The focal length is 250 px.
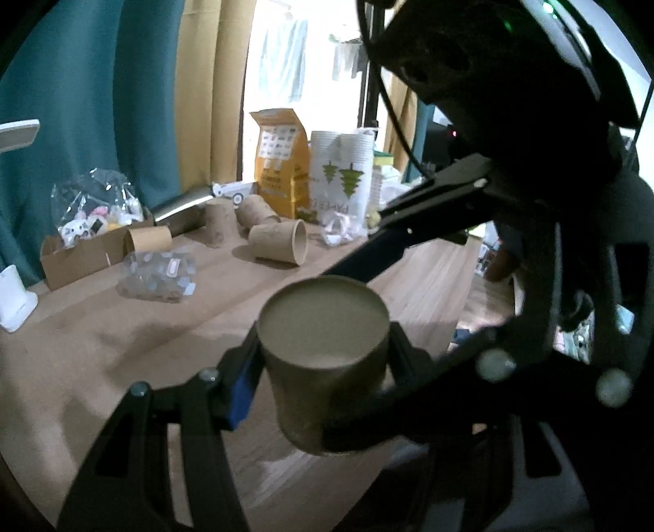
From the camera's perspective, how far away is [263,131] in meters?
0.555

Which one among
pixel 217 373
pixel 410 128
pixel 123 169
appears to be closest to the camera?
pixel 217 373

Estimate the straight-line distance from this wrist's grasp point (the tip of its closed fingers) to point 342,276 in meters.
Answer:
0.031

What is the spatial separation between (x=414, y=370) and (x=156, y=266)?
1.035 feet

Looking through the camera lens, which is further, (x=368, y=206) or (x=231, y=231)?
(x=368, y=206)

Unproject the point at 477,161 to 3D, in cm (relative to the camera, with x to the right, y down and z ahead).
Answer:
(8.3, -5.8, 11.1)

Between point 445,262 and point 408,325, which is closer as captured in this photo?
point 408,325

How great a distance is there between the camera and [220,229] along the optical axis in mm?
433

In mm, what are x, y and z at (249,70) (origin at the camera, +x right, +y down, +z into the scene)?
(-512, -1316, 1243)

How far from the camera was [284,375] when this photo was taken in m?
0.083

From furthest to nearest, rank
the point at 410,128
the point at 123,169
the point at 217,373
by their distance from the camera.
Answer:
the point at 410,128 → the point at 123,169 → the point at 217,373

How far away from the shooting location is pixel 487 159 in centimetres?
10.5

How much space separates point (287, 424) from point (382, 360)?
57 mm

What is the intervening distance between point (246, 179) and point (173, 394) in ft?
2.300

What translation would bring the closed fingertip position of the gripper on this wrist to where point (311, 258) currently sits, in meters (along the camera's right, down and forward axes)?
(-0.025, -0.050, 0.306)

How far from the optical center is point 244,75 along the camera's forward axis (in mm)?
456

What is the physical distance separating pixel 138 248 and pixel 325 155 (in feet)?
1.330

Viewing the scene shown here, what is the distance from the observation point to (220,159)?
20.86 inches

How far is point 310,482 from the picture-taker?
138 millimetres

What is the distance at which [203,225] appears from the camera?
516 millimetres

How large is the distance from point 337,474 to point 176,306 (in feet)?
0.906

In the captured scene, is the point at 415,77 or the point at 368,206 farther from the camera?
the point at 368,206

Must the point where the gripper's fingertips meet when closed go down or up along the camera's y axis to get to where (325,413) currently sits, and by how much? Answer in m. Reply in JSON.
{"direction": "down", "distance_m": 0.024}

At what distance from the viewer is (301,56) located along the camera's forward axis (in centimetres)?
121.0

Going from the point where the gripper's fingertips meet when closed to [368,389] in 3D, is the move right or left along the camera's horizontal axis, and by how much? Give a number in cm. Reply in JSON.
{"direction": "right", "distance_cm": 1.8}

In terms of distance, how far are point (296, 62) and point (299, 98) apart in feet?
0.874

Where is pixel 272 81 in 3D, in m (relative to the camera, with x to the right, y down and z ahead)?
(-0.368, -1.261, 1.343)
